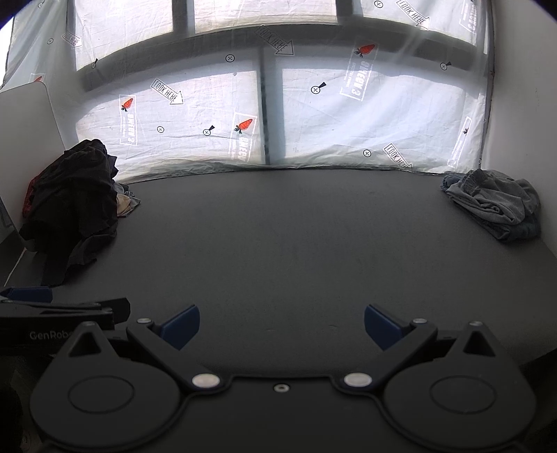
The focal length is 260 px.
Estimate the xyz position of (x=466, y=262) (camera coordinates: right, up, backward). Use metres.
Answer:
(0.404, -0.044, -0.476)

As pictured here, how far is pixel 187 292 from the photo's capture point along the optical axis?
45.3 cm

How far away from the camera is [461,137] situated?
2.515 feet

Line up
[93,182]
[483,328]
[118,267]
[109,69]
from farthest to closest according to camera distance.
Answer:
1. [109,69]
2. [93,182]
3. [118,267]
4. [483,328]

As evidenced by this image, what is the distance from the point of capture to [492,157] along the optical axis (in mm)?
729

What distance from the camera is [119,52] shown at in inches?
23.87

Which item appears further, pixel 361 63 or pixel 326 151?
pixel 326 151

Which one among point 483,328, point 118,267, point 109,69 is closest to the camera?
point 483,328

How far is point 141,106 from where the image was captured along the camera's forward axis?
0.759 metres

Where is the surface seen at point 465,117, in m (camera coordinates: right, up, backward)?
(0.679, 0.469, -0.718)

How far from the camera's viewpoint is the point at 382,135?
834 mm

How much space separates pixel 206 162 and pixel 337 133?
49.2 cm

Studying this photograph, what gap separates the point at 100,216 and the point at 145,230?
16.8 centimetres

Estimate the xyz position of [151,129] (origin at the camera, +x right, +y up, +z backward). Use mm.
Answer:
(-505, 427, -827)

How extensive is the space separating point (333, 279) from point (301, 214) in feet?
0.768

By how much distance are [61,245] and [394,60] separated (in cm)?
112.1

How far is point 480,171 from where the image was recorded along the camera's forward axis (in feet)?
1.981

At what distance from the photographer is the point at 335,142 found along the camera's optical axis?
0.858 m

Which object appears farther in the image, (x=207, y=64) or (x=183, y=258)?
(x=207, y=64)

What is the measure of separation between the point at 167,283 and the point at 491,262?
28.15 inches

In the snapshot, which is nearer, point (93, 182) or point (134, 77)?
point (93, 182)

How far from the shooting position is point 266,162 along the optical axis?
0.896 meters

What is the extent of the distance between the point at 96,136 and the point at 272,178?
2.521 feet
